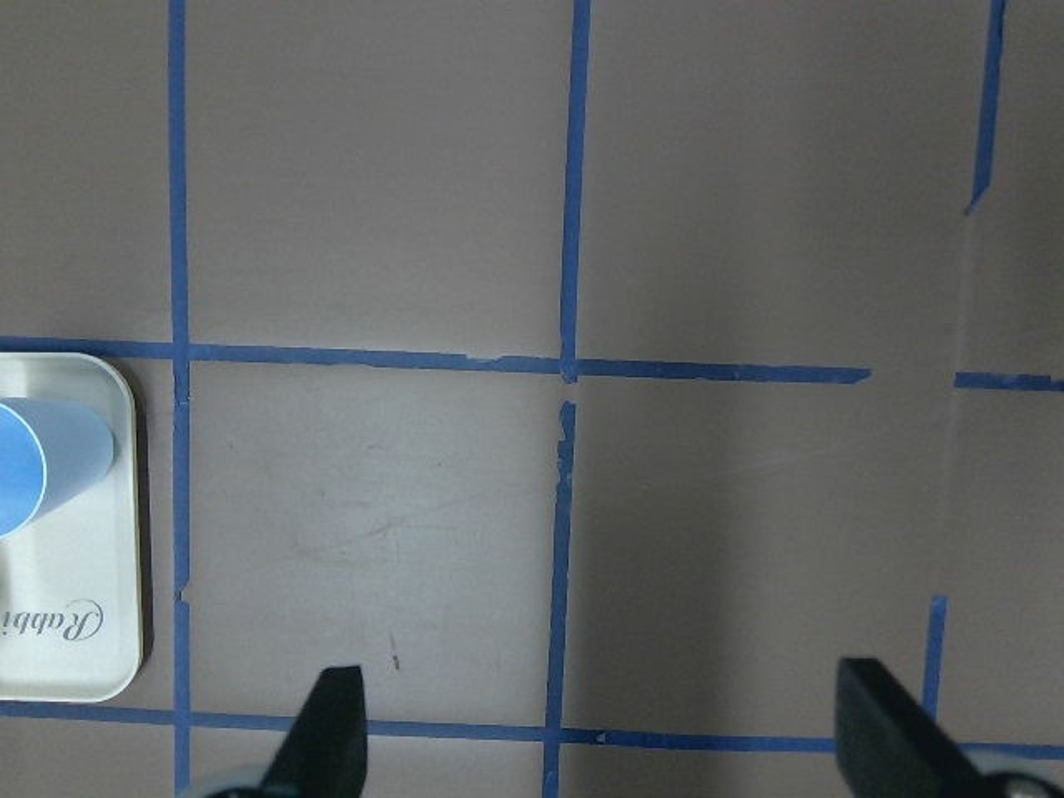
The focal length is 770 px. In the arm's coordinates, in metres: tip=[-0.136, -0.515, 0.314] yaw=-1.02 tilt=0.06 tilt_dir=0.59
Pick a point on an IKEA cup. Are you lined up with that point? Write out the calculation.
IKEA cup: at (57, 448)
Where the gripper would land: (562, 464)
Offset right in the image ≈ -0.272 m
Offset up in the image ≈ 0.024 m
Image right, in the arm's axes = (cos(yaw), sin(yaw)) = (cos(-1.02), sin(-1.02)) = (0.523, -0.852)
Image up, in the arm's axes = (-sin(yaw), cos(yaw)) = (0.852, 0.523)
Move = offset right × image right + offset up × image up = -0.272 × (0.523, -0.852) + 0.024 × (0.852, 0.523) = (-0.122, 0.244) m
Target = tip + move = (-0.136, -0.515) + (-0.122, 0.244) = (-0.258, -0.271) m
Distance to move = √((-0.122)² + 0.244²) = 0.273 m
Lined up (within 0.02 m)? 0.273 ≥ 0.02, so no
